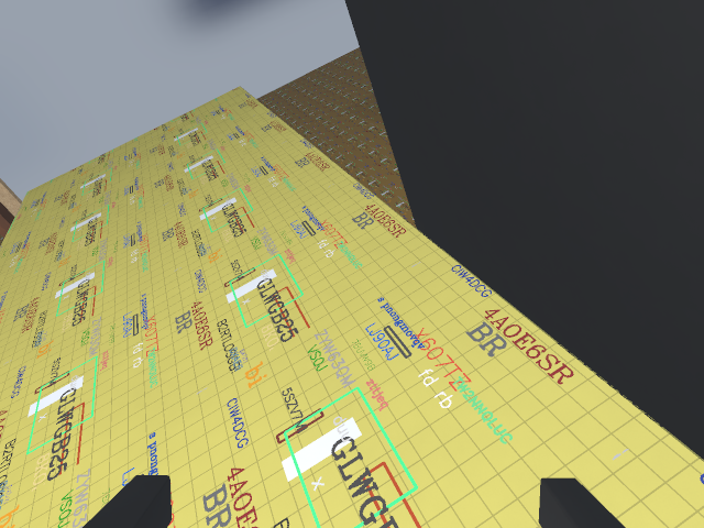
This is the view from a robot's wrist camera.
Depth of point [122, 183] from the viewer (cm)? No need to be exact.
92 cm
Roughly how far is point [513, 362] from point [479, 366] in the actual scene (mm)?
23 mm
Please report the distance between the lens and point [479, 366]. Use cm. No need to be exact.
32 cm
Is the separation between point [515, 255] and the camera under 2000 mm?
Yes
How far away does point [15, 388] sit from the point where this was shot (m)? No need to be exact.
0.50 m
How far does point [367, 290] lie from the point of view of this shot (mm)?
424 mm
